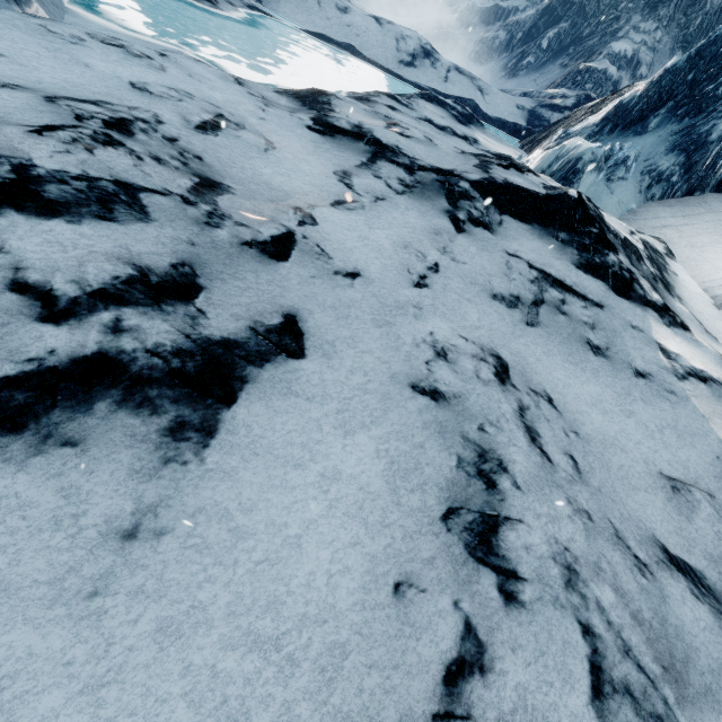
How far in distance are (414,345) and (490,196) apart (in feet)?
19.1

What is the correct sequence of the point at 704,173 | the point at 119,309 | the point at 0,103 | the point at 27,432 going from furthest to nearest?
1. the point at 704,173
2. the point at 0,103
3. the point at 119,309
4. the point at 27,432

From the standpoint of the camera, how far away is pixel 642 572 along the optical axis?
300cm

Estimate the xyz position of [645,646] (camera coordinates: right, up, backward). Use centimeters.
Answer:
(198, -199, -251)

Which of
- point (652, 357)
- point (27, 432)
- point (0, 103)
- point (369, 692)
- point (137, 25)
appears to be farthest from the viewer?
point (137, 25)

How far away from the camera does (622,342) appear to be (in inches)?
252

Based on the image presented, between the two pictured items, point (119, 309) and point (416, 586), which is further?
point (119, 309)

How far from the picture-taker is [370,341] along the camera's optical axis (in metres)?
4.01

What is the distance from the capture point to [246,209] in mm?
4531

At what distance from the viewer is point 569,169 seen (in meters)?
15.5

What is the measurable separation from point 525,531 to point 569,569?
379mm

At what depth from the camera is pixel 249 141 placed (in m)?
6.48

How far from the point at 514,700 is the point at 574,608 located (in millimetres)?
798

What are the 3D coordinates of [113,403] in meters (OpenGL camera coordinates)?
(-1.67, -0.29, -2.44)

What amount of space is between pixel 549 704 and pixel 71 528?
292 centimetres

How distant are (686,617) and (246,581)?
3.35m

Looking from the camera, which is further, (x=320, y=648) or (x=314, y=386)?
(x=314, y=386)

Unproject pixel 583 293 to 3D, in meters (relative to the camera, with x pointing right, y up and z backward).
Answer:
(4.35, 1.31, -7.05)

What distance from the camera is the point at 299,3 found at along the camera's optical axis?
97.4ft

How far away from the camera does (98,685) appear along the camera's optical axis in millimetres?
1667

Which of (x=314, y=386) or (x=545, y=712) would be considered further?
(x=314, y=386)

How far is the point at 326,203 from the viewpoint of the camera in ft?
19.2

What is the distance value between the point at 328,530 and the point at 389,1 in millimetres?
95808
